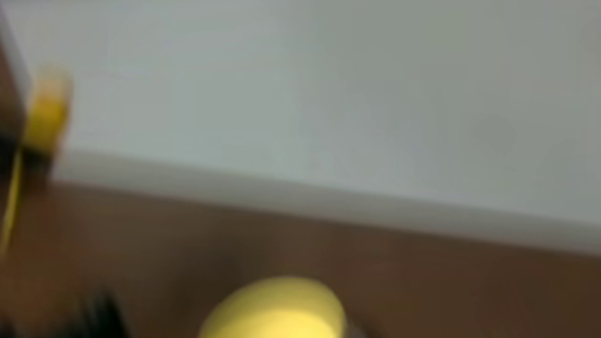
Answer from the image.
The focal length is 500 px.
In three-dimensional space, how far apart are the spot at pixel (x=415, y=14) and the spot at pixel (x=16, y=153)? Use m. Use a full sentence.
The real-world distance between the spot at pixel (x=415, y=14) and the spot at pixel (x=16, y=153) is approximately 0.430 meters.
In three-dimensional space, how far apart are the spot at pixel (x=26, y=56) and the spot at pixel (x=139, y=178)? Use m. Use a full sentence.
The real-world distance between the spot at pixel (x=26, y=56) and the spot at pixel (x=139, y=178) is approximately 0.310 meters.
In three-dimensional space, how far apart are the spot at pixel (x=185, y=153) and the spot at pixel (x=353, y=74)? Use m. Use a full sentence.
The real-world distance between the spot at pixel (x=185, y=153) and the spot at pixel (x=353, y=74) is approximately 0.369 meters.
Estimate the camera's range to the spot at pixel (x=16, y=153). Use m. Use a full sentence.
The distance between the lens and the spot at pixel (x=16, y=153) is 0.381 meters.
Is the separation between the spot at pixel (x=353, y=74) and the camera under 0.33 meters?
no
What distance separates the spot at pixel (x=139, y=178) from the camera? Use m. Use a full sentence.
The distance between the lens and the spot at pixel (x=139, y=178) is 0.993 meters.
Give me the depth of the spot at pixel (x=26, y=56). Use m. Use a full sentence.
In this image, the depth of the spot at pixel (x=26, y=56) is roughly 1.004 meters.
